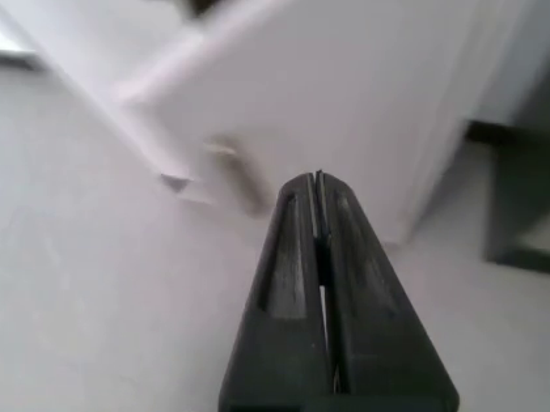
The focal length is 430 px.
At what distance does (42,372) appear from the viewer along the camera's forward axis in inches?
39.83

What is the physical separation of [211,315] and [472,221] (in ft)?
2.039

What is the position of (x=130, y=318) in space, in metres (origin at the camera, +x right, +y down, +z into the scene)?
(-0.342, 0.266, 1.013)

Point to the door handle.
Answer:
(238, 171)

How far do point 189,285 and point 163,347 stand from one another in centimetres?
15.0

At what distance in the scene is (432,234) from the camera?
0.935 metres

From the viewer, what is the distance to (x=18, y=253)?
1.109 metres

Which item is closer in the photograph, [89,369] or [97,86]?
[97,86]

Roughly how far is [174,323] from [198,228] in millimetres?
231

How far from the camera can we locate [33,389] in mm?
1003

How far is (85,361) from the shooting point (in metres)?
1.003

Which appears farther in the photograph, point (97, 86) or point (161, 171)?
point (161, 171)

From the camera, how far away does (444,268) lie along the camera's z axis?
91.3 cm

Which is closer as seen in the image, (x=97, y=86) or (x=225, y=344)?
(x=97, y=86)

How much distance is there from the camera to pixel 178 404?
93.8cm

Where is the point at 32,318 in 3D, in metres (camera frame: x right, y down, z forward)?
(-0.597, 0.277, 1.055)

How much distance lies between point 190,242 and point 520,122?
2.518 feet

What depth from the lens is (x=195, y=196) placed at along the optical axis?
1075 mm
